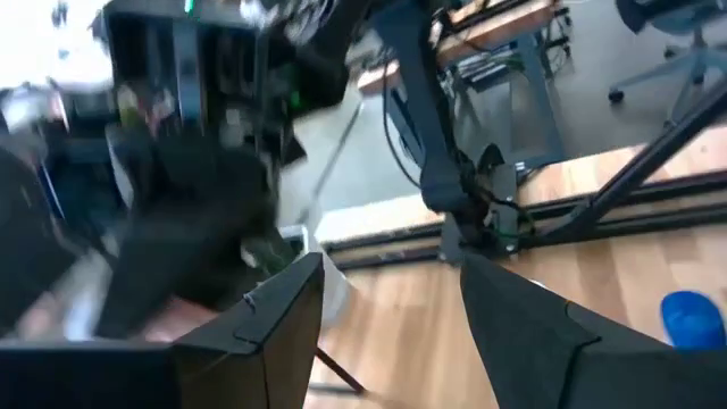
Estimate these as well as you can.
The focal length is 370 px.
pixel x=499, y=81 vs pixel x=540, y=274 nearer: pixel x=540, y=274
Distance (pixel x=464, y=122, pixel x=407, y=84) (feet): 7.0
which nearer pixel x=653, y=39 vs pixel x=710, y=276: pixel x=710, y=276
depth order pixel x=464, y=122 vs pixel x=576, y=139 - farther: pixel x=464, y=122
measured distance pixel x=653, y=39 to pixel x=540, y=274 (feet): 8.2
